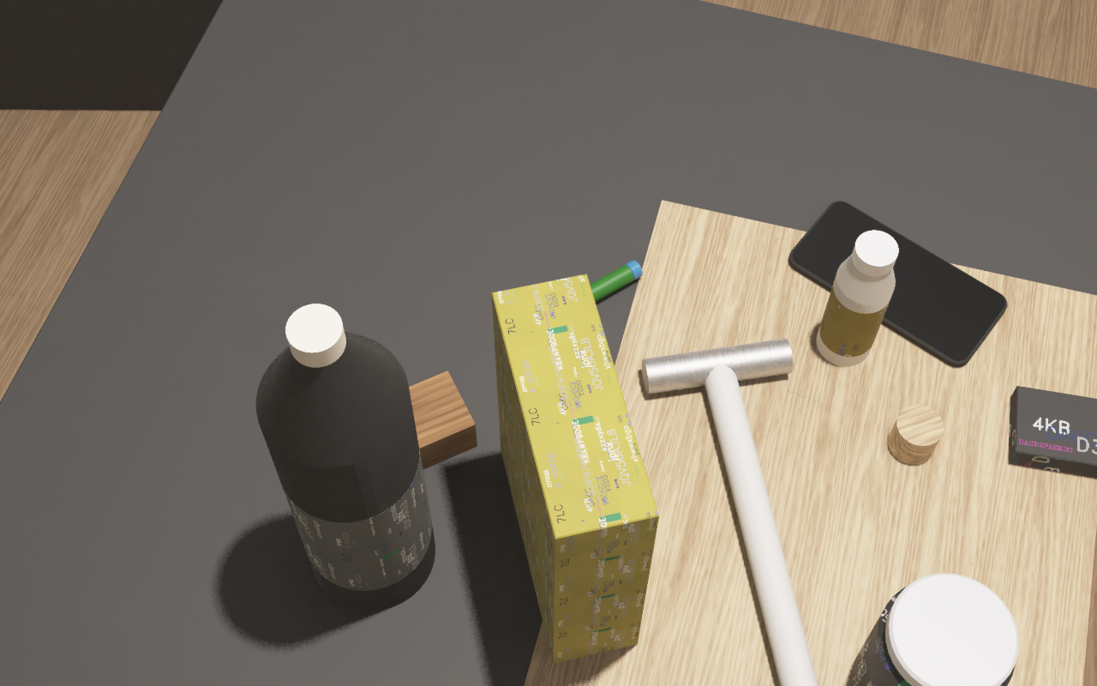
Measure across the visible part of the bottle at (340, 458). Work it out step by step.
True size: about 8.5 cm
Opposite edges: (280, 481), (416, 431)
Apparent size = sqrt((416 - 280)^2 + (481 - 431)^2) = 145 px
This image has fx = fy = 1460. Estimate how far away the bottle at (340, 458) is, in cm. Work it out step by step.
Depth = focal length * true size / apparent size = 1460 * 8.5 / 145 = 85.6 cm
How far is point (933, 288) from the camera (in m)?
1.14
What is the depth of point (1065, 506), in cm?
105.6
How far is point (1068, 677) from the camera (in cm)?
99.3
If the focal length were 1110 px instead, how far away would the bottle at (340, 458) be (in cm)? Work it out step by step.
Depth = focal length * true size / apparent size = 1110 * 8.5 / 145 = 65.1 cm
